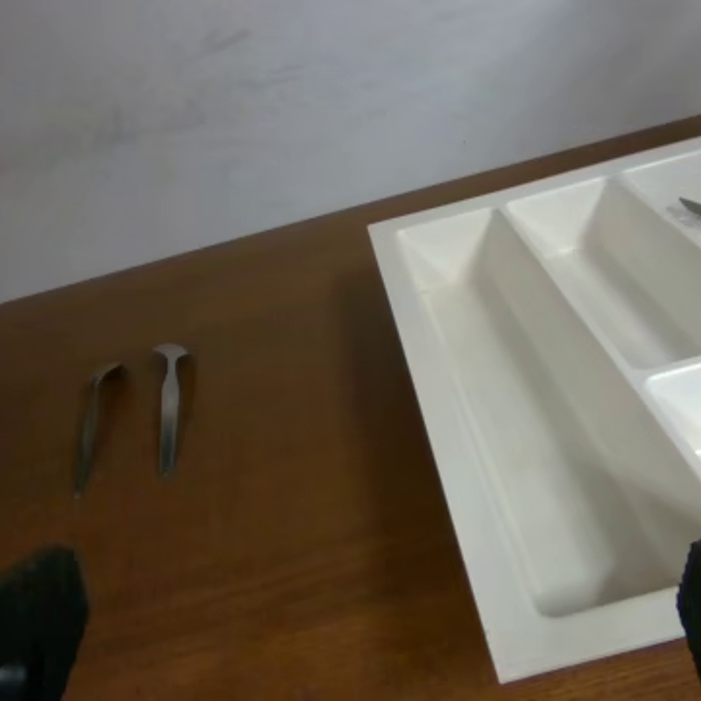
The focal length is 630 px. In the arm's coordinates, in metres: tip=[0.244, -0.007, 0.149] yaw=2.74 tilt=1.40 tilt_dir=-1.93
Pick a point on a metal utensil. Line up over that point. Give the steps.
Metal utensil: at (166, 349)
Going straight down, the gripper lands: below the picture
Error right in the picture ≈ -0.205 m
Error up in the picture ≈ 0.327 m
Picture right, in the arm's axes = (cos(yaw), sin(yaw)) = (cos(2.74), sin(2.74)) = (-0.920, 0.391)
Picture up, in the arm's axes = (-sin(yaw), cos(yaw)) = (-0.391, -0.920)
Move = error right × picture right + error up × picture up = -0.205 × (-0.920, 0.391) + 0.327 × (-0.391, -0.920) = (0.061, -0.381) m
Goal = tip + move = (0.244, -0.007) + (0.061, -0.381) = (0.305, -0.388) m
Length of the move = √(0.061² + (-0.381)²) = 0.386 m
Already lined up (within 0.02 m)? 0.386 ≥ 0.02, so no
